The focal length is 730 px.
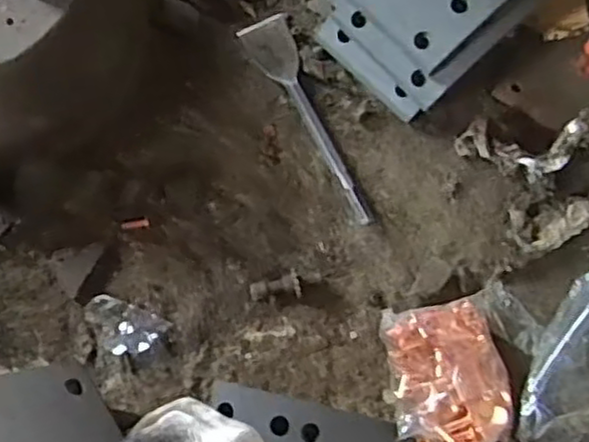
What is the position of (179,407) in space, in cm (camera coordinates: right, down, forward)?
(-8.1, 13.2, 51.0)

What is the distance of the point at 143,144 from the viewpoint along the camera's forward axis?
0.717 metres

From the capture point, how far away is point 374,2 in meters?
0.684

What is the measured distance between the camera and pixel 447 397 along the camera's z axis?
64.0 cm

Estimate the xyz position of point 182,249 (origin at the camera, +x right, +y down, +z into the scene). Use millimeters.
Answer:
(-106, 27, 685)

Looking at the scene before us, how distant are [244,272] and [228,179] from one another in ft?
0.324

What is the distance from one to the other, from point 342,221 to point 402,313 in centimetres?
10.4

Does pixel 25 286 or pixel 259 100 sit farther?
pixel 259 100

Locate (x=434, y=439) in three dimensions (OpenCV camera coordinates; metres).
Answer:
(0.120, 0.188, 0.634)

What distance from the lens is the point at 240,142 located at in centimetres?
71.9

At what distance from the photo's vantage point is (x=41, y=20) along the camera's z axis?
587 mm

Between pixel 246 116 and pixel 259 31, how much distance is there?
95 millimetres

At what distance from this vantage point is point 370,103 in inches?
28.96

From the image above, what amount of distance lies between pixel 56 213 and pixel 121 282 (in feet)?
0.318

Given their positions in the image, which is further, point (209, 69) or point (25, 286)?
point (209, 69)

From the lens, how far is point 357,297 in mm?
688

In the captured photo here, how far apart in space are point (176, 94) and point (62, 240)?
184 mm

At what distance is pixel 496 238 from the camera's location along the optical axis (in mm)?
710

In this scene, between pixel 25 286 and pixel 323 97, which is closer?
pixel 25 286

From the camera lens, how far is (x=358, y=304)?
68.6cm

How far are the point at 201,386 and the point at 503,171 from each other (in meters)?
0.348
